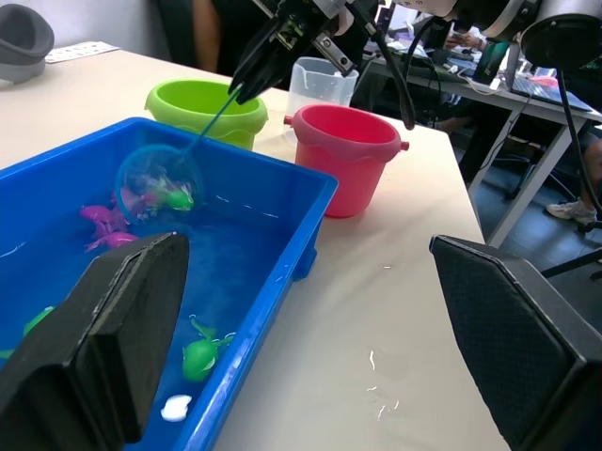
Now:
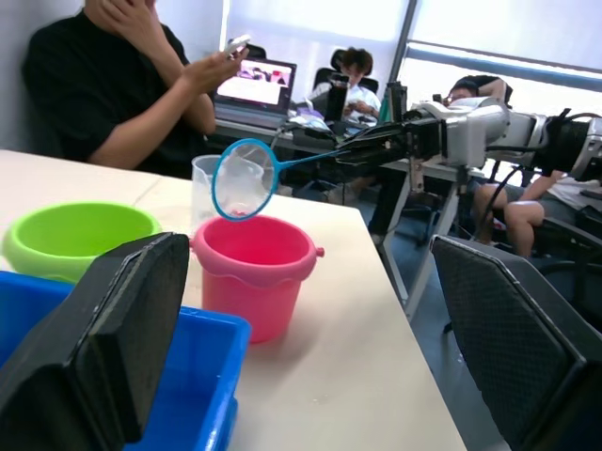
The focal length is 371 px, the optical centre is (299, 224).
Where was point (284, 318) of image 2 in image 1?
[363, 200]
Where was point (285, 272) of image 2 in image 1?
[369, 150]
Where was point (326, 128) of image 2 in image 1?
[425, 55]
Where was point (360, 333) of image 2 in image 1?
[432, 229]
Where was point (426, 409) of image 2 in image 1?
hidden
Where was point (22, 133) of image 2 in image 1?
[140, 42]
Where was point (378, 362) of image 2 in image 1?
hidden
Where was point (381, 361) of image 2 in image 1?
hidden
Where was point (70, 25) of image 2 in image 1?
out of view
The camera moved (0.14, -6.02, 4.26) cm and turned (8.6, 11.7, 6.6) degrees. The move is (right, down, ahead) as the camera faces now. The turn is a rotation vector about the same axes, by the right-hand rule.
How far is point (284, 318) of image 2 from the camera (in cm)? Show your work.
Same point in image 1: (363, 200)
Lens distortion: small
Corrected for the turn = (363, 200) rotated by (-8.6, -11.7, -6.6) degrees = (287, 253)
Disparity in y = 253 - 318 = -65 px
Pixels from centre = 253 - 224 = 29 px
Depth = (focal length * move down - pixels from centre * move ahead) / disparity = (371 * (-6.02) - 29 * 4.26) / (-65) = (-2233.42 - 123.54) / (-65) = -2356.96 / (-65) = 36.3 cm
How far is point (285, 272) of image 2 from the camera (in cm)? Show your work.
Same point in image 1: (369, 150)
Lens distortion: small
Corrected for the turn = (369, 150) rotated by (-8.6, -11.7, -6.6) degrees = (286, 204)
Disparity in y = 204 - 272 = -68 px
Pixels from centre = 204 - 224 = -20 px
Depth = (focal length * move down - pixels from centre * move ahead) / disparity = (371 * (-6.02) - (-20) * 4.26) / (-68) = (-2233.42 - (-85.2)) / (-68) = -2148.22 / (-68) = 31.6 cm
